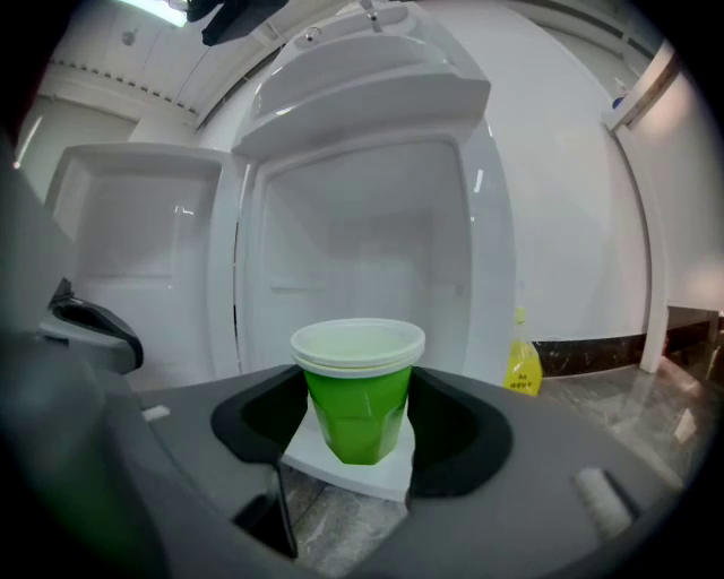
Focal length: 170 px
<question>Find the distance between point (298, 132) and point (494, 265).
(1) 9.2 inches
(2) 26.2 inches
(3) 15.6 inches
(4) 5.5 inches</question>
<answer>1</answer>
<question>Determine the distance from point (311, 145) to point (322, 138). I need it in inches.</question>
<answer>0.6 inches</answer>
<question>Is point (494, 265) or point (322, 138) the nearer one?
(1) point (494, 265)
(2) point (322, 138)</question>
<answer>1</answer>
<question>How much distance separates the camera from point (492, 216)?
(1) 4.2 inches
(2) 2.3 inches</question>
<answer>1</answer>
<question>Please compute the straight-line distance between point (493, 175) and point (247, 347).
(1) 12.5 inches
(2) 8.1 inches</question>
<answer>1</answer>
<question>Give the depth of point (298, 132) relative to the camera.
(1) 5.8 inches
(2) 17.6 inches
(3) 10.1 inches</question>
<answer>1</answer>
